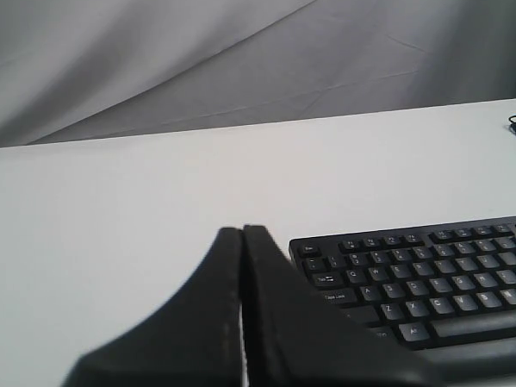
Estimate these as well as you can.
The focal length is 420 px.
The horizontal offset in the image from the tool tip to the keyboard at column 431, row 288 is 14.9 centimeters to the right.
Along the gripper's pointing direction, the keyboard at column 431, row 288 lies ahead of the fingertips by 17.9 centimeters.
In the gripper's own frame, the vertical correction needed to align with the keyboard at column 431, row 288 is 13.9 centimeters down.
